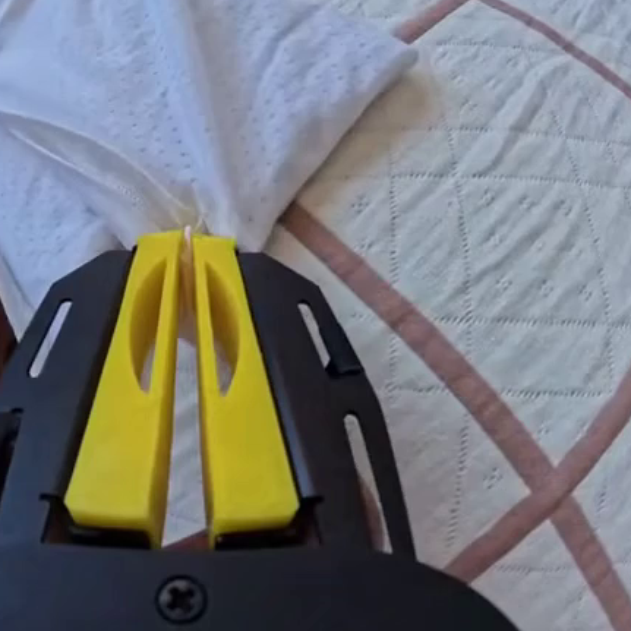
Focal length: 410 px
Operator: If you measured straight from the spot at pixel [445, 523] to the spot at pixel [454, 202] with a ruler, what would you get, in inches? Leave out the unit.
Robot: 4.7
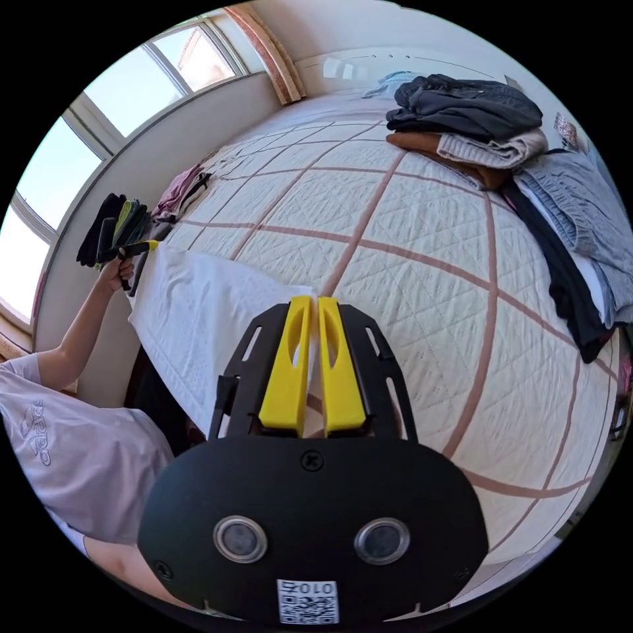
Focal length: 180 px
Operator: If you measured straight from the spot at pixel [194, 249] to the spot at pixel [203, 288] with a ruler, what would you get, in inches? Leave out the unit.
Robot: 6.0
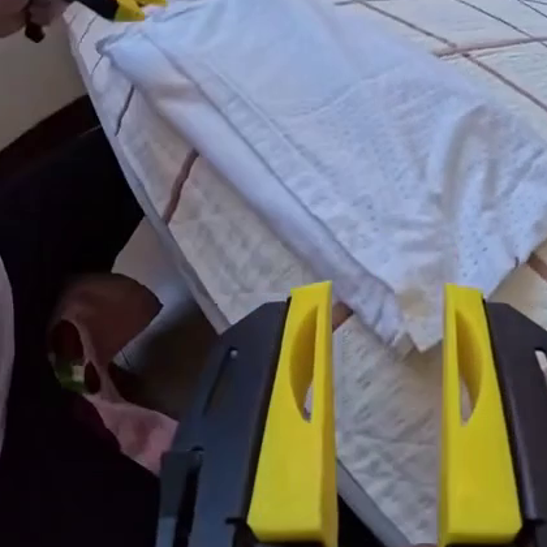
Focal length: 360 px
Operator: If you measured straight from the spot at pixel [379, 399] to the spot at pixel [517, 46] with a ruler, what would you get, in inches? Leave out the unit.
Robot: 19.4
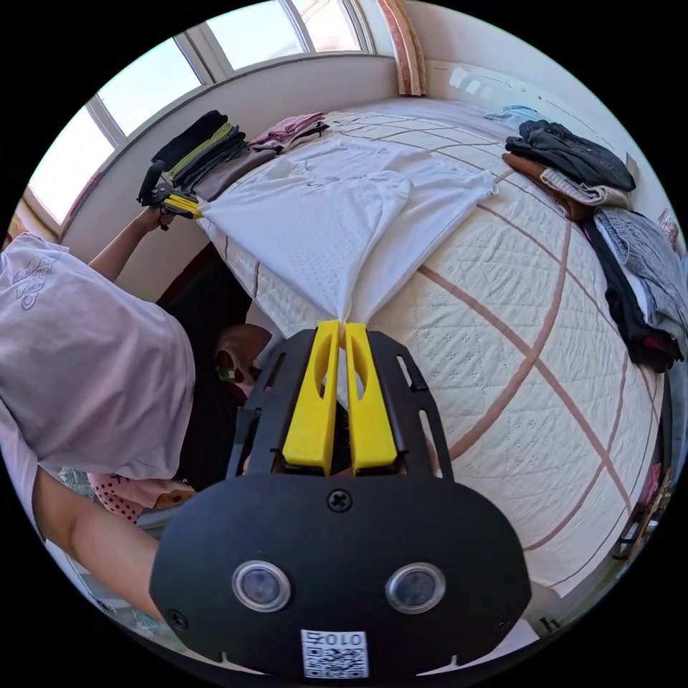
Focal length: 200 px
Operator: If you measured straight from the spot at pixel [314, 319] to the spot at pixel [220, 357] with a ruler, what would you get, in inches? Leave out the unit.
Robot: 14.6
